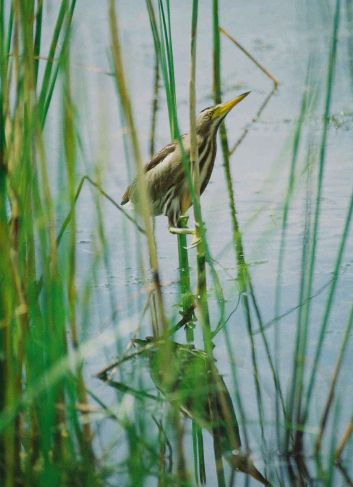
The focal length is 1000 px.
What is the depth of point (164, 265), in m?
1.27
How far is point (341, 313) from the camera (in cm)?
112.8
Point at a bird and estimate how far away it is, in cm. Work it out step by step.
Pixel: (173, 168)
Edge pixels: (150, 213), (247, 91)
Size in the image = sqrt((247 - 150)^2 + (213 - 91)^2) = 156 px
True size: about 21.0 cm
Distance from the camera = focal length * true size / size in the image = 1000 * 21.0 / 156 = 134.6 cm
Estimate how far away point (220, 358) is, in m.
1.07
